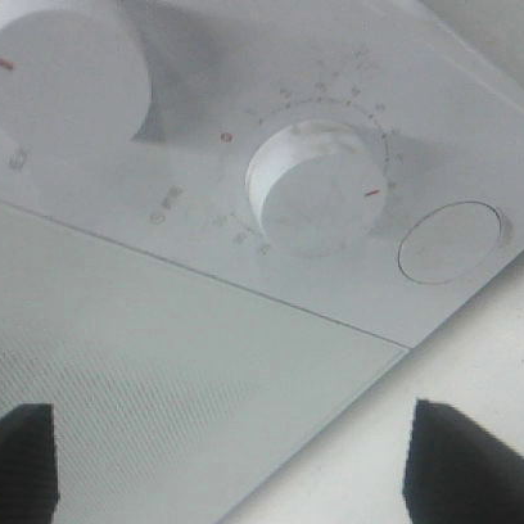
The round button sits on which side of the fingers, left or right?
right
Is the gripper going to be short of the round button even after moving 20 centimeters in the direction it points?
nope
